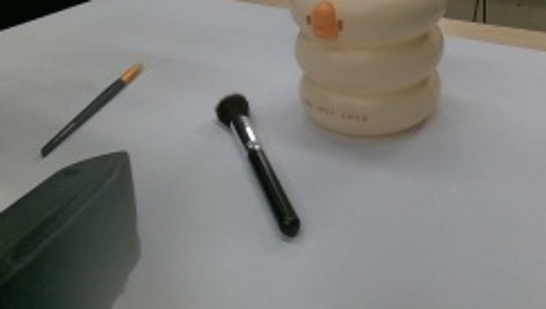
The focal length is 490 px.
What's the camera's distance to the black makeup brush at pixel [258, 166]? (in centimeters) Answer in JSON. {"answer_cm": 30.0}
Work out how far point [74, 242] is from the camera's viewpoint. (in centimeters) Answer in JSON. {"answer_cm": 7.3}
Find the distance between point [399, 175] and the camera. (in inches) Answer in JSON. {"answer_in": 11.4}
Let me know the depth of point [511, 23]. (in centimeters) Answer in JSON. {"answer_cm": 145.1}
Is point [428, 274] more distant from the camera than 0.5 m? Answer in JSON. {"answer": false}
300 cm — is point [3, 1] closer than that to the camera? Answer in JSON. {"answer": true}
